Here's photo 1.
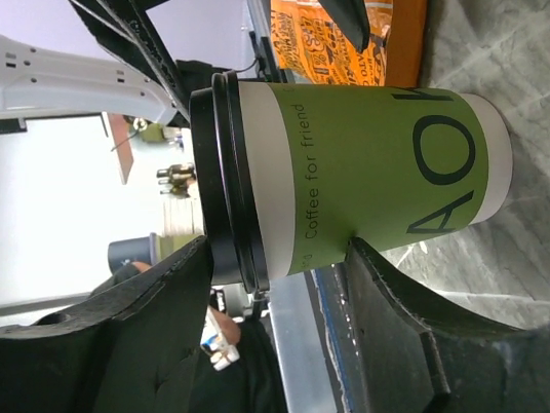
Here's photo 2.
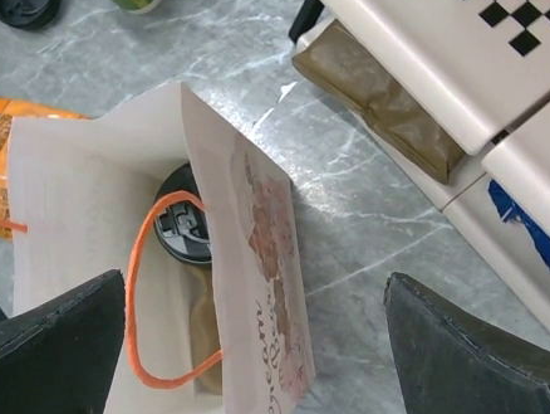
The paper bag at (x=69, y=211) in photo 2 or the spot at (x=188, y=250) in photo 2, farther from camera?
the spot at (x=188, y=250) in photo 2
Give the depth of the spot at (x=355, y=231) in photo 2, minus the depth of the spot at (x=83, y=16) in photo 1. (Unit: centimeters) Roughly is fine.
33 centimetres
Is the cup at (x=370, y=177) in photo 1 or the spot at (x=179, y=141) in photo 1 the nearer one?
the cup at (x=370, y=177) in photo 1
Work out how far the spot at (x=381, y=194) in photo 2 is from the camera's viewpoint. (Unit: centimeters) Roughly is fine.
~51 centimetres
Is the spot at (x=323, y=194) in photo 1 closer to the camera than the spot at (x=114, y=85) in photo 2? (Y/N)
Y
